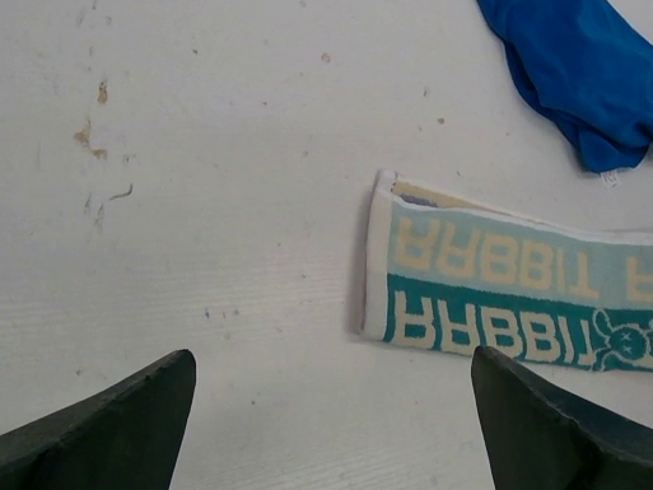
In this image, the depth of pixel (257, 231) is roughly 34.1 cm.
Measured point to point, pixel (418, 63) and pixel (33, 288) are 33.1 cm apart.
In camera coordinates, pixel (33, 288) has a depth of 28.8 cm.
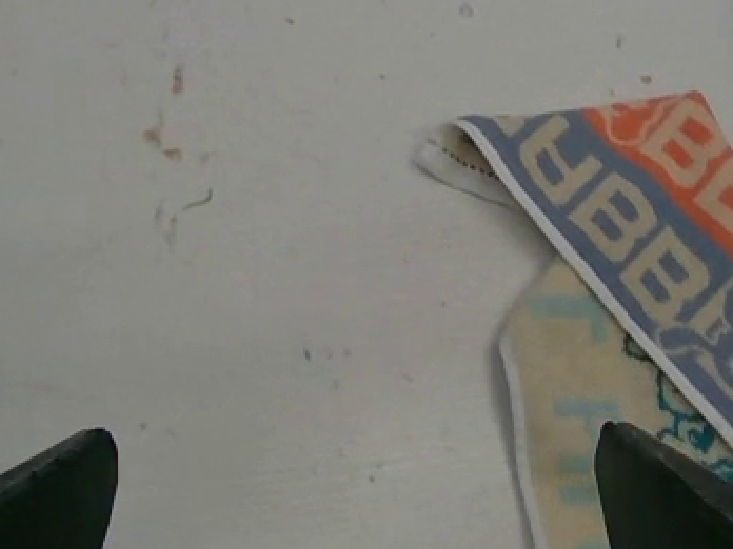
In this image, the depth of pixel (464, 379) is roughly 38.1 cm.
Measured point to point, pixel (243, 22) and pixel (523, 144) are 15.9 cm apart.
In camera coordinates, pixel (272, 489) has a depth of 35.3 cm.
